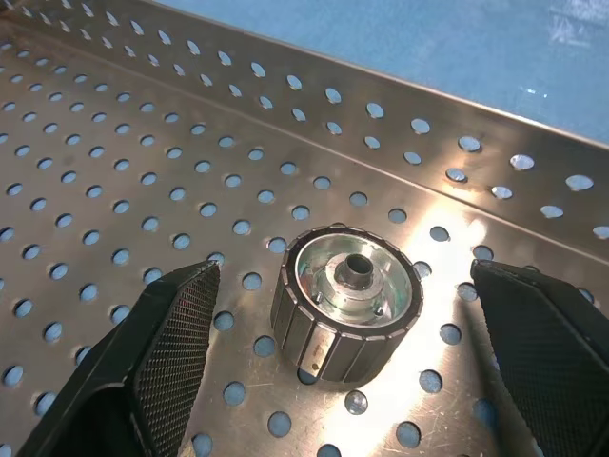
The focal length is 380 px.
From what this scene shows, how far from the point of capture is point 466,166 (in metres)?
0.125

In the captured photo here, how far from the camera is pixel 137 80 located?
0.595 ft

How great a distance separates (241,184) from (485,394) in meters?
0.106

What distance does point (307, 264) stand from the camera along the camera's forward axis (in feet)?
0.312

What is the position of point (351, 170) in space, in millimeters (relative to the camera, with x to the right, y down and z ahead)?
(21, -22, 146)

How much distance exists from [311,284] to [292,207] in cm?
5.2

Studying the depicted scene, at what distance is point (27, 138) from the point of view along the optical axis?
0.542ft

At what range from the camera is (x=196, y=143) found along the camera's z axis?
0.519 ft

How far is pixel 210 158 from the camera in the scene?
153 millimetres

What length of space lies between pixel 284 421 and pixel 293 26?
192 mm

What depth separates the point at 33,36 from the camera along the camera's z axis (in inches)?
8.05

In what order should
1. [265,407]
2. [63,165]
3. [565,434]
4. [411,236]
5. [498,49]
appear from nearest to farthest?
[565,434]
[265,407]
[411,236]
[63,165]
[498,49]

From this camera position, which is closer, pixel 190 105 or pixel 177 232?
pixel 177 232

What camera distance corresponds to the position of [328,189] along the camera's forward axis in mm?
143

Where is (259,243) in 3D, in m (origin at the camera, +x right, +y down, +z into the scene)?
(-0.014, 0.006, 0.132)

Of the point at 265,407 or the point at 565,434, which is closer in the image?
the point at 565,434

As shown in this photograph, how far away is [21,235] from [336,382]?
0.412 feet

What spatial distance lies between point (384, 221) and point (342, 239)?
0.153 feet

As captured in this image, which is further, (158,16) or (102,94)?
(102,94)

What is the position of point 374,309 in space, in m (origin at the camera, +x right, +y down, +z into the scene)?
(0.018, 0.020, 0.090)

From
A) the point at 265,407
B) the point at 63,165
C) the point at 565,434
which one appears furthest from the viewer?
the point at 63,165

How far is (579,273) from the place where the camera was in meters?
0.120

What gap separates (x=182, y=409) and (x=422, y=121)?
107 mm
